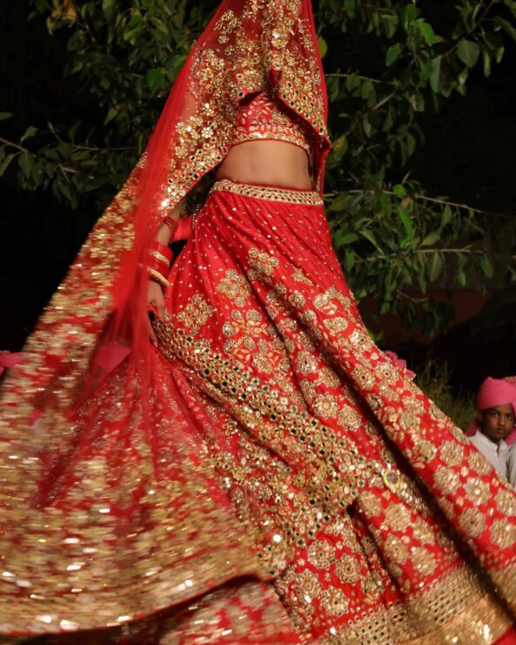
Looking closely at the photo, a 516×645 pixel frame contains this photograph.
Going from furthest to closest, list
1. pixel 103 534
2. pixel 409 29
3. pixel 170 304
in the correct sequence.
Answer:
pixel 409 29 → pixel 170 304 → pixel 103 534

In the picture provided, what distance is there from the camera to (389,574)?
2840 millimetres

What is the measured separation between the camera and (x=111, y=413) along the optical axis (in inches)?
112

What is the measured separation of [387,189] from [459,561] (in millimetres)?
3345

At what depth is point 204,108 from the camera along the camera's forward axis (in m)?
3.24

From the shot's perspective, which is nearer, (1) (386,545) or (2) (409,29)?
(1) (386,545)

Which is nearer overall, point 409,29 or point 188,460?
point 188,460

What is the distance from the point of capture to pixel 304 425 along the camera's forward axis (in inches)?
114

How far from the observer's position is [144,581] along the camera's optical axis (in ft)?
8.27

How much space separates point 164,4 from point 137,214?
7.73 feet

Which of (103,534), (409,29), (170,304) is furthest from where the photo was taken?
(409,29)

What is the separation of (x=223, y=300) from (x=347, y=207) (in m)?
2.18

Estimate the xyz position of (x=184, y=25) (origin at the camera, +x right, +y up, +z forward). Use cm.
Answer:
(-32, 131, 547)

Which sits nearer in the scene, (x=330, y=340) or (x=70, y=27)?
(x=330, y=340)

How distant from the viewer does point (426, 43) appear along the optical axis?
4.96 meters

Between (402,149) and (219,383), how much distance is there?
106 inches

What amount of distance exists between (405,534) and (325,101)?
3.93 ft

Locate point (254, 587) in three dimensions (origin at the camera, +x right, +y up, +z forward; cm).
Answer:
(-1, -57, 267)

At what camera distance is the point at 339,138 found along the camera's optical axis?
5.21 m

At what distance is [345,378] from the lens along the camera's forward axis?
9.69 ft

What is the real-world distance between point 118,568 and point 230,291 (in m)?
0.80

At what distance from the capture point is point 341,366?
2.94 metres

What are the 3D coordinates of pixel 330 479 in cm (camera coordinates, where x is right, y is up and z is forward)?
(16, -36, 284)
